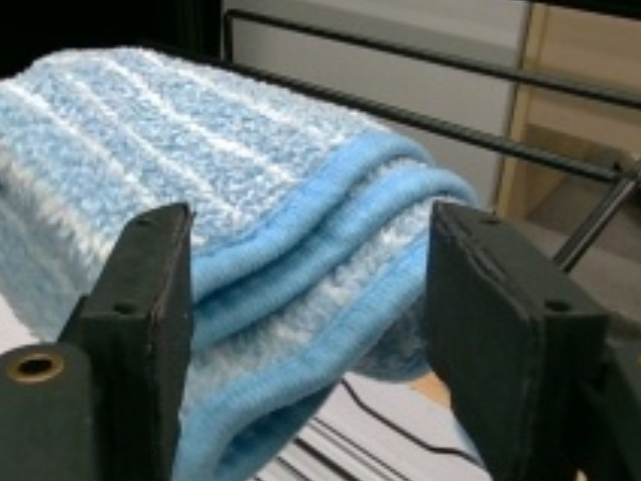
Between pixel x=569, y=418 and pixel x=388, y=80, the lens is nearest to pixel x=569, y=418.
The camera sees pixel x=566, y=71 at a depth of 1.36 m.
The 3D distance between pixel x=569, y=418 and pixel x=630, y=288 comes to 1.58 m.
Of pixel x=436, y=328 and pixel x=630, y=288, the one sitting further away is pixel x=630, y=288.
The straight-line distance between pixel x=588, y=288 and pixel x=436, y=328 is 1.53 m.
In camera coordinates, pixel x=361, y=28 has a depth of 1.57 m.
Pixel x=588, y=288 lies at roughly 1.52 m from the camera.
